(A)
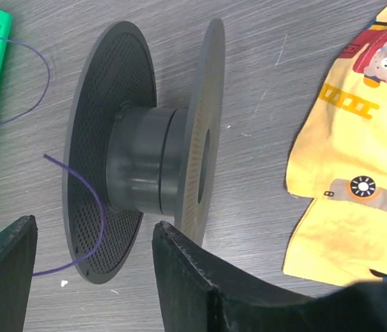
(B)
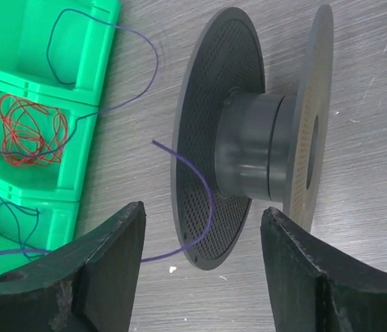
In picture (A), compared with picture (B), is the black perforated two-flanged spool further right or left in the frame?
left
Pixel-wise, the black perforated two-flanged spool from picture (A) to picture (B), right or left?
right
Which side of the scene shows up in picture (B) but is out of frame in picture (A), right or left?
left
